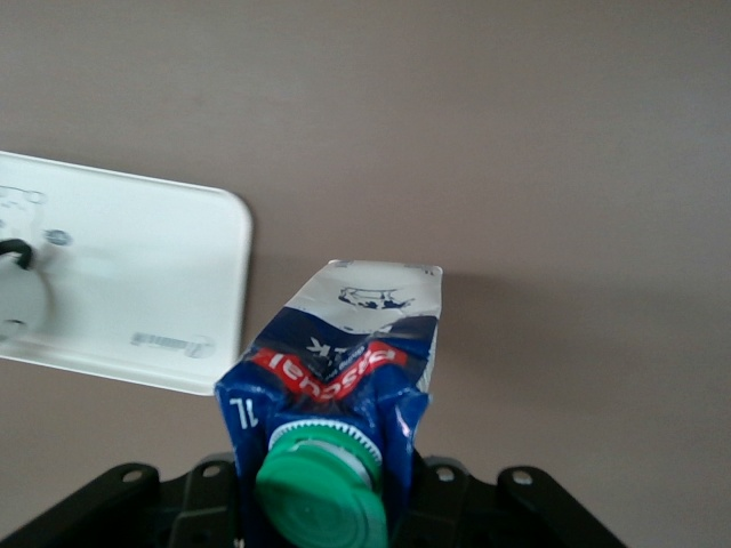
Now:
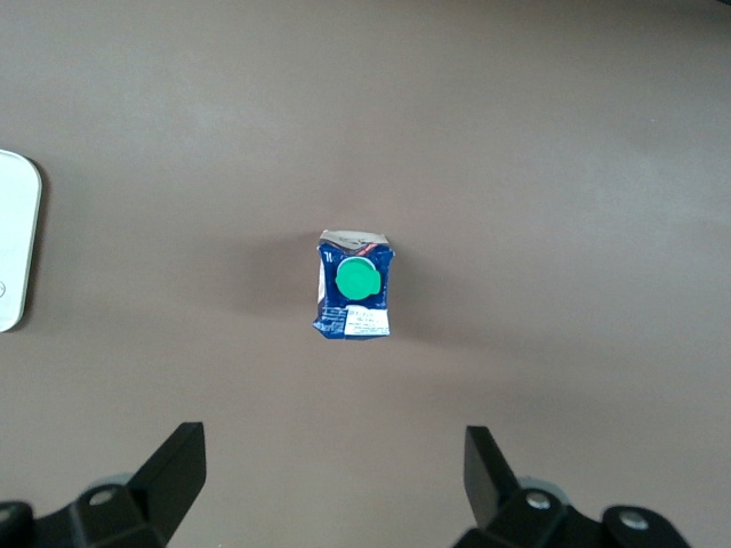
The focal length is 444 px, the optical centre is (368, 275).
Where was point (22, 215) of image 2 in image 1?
[230, 260]
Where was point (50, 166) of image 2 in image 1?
[257, 198]
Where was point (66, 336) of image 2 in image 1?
hidden
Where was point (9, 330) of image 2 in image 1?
hidden
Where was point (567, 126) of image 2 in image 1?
out of view
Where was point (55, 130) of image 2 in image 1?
[261, 156]
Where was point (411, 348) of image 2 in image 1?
[704, 390]
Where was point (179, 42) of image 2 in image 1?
[412, 29]
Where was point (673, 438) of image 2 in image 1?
out of view
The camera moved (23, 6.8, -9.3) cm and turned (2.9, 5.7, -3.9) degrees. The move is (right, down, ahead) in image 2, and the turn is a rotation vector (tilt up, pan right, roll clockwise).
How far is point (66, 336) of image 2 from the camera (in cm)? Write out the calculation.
In image 1: hidden, so can't triangulate
Depth ≈ 55.2 cm
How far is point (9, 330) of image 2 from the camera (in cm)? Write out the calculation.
In image 1: hidden, so can't triangulate
Depth ≈ 54.9 cm
